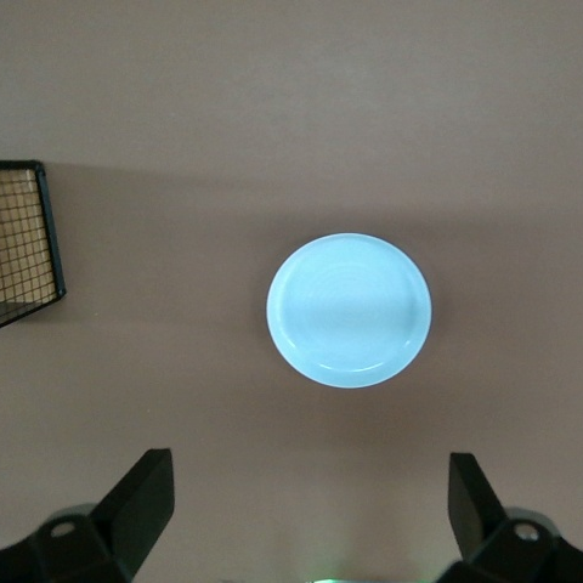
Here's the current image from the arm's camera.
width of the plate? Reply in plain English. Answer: About 18.9 cm, judging by the image.
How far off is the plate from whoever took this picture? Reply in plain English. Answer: I'd estimate 54.9 cm.
